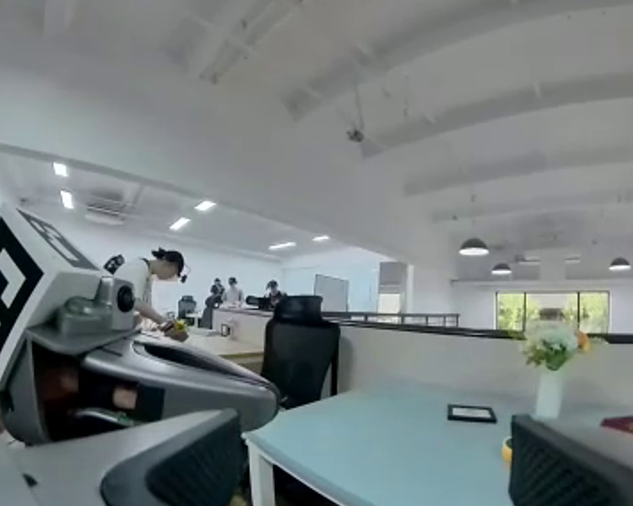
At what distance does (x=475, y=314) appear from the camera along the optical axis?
18.417 feet

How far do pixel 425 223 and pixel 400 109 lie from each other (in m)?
3.024

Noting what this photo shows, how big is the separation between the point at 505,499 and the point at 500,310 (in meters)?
6.430

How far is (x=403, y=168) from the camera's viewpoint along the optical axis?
4.696 meters

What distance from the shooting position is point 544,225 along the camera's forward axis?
464.6 centimetres

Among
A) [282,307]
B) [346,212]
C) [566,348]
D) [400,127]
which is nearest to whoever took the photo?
[566,348]

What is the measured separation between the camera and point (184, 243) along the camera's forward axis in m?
6.114

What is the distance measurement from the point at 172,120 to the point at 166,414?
3179mm

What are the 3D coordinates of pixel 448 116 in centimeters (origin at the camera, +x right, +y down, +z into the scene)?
(173.4, -194.1, 329.0)

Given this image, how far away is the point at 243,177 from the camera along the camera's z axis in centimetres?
319.8

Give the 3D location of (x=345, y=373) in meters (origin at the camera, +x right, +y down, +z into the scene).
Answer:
(0.147, 0.679, 1.424)

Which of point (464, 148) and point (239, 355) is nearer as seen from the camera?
point (239, 355)

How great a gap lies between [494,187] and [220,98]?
15.058 ft

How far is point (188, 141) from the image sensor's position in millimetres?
2716

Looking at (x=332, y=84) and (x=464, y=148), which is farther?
(x=464, y=148)

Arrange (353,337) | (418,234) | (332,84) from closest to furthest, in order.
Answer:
(353,337) → (332,84) → (418,234)

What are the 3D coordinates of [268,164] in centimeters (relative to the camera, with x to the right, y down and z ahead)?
(-61.8, -111.2, 341.6)

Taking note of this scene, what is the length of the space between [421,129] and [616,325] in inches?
224.06

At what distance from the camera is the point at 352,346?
1424 millimetres

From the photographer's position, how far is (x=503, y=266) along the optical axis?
5.368 metres

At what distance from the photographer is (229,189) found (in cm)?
308.5

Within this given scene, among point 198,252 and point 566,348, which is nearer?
point 566,348

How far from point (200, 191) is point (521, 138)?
4303 mm
